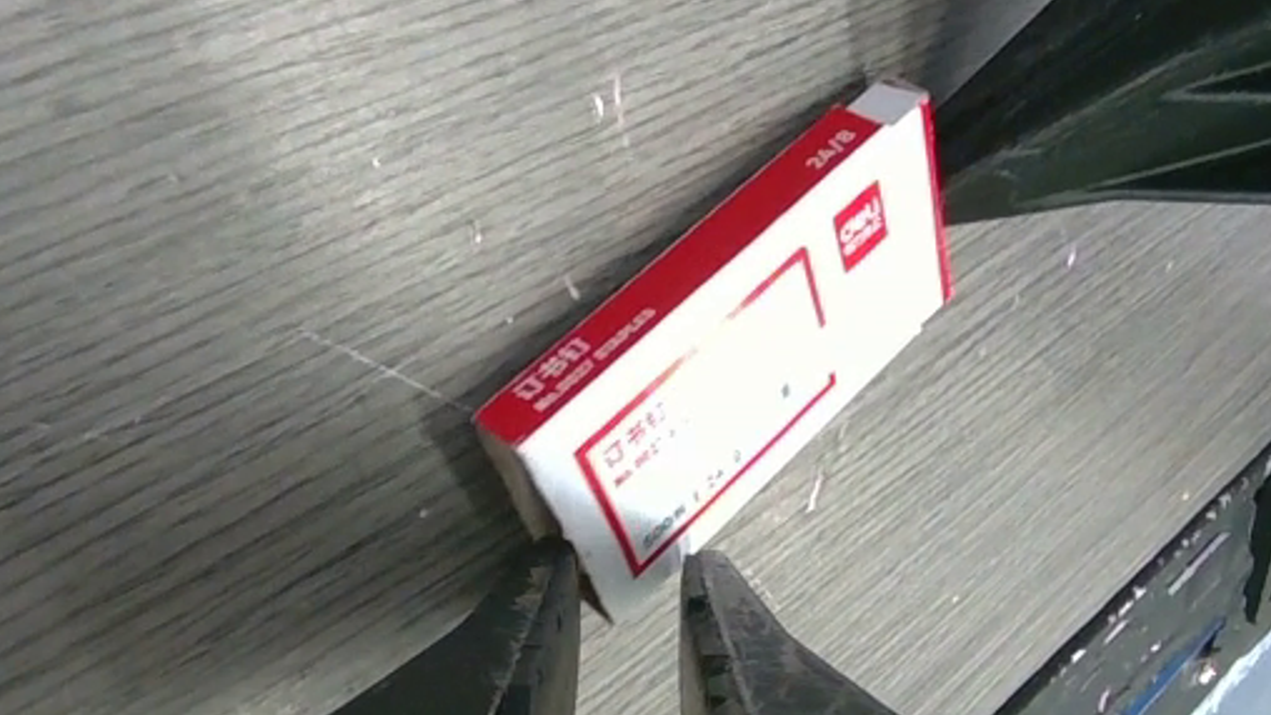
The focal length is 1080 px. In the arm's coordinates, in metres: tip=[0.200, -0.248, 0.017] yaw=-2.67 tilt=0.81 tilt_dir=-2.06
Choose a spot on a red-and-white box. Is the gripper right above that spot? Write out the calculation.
Red-and-white box: at (676, 398)
Going straight down, the gripper lands at: (616, 566)
Gap right in the picture: about 0.005 m
Gap up in the picture: about 0.025 m
Picture right, in the arm's axes = (cos(yaw), sin(yaw)) = (cos(-2.67), sin(-2.67)) = (-0.891, -0.454)
Picture up, in the arm's axes = (-sin(yaw), cos(yaw)) = (0.454, -0.891)
Move = gap right * picture right + gap up * picture up = 0.005 * (-0.891, -0.454) + 0.025 * (0.454, -0.891) = (0.007, -0.025) m
Target = tip + move = (0.200, -0.248) + (0.007, -0.025) = (0.207, -0.273) m
Length of the move = sqrt(0.007^2 + (-0.025)^2) = 0.026 m
Lined up (within 0.02 m)? 0.026 >= 0.02, so no
